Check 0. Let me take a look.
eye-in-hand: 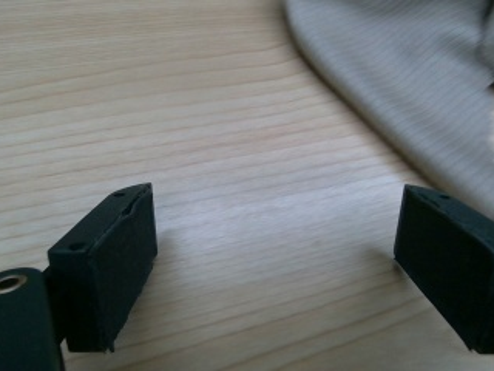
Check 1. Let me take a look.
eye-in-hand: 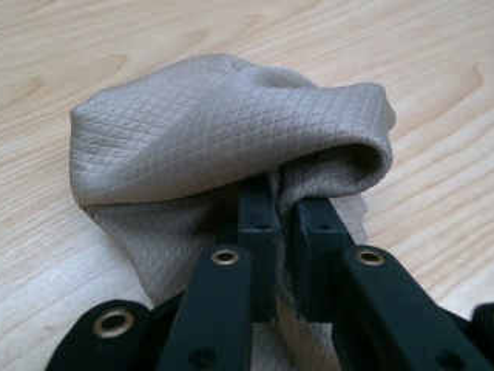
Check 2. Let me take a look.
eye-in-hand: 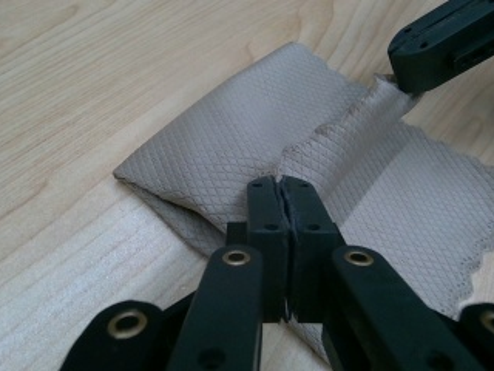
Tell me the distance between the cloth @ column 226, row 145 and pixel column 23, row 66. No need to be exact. ~126mm
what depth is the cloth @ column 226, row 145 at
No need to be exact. ~128mm
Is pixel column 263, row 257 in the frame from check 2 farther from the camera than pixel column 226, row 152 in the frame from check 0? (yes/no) no
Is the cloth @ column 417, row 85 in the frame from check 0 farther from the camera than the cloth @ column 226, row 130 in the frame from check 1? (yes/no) yes
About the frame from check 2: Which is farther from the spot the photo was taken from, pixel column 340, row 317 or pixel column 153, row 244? pixel column 153, row 244
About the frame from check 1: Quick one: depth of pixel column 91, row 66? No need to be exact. ~171mm
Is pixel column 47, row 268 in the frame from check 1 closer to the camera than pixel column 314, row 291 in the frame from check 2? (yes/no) no
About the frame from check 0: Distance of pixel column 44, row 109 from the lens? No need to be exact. ~128mm
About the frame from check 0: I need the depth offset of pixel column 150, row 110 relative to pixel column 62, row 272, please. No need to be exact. ~69mm
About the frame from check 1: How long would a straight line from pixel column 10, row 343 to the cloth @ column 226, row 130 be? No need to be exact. ~98mm
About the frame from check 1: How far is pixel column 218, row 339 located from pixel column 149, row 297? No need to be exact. ~54mm
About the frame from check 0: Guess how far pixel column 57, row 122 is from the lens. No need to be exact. ~125mm
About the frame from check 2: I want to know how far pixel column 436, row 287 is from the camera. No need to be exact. ~135mm
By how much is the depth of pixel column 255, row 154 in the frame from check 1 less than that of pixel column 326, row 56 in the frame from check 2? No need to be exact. 119mm
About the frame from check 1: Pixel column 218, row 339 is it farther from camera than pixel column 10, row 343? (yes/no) no
